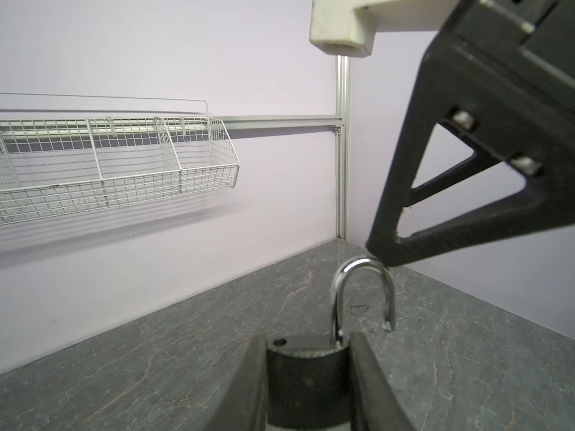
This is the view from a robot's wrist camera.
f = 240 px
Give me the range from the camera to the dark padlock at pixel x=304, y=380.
About 0.087 m.
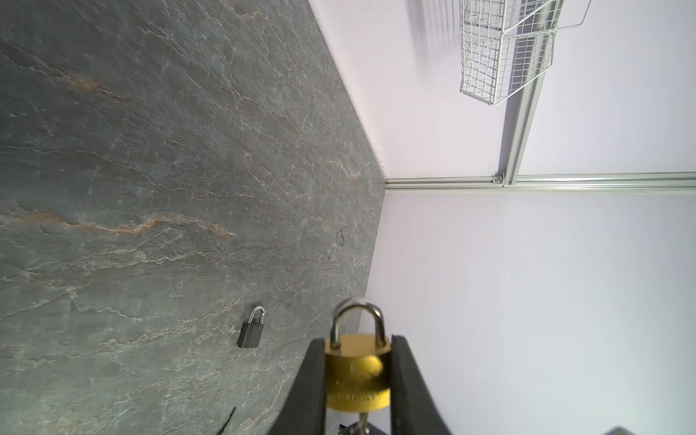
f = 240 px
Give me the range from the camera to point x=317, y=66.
About 0.472 m.
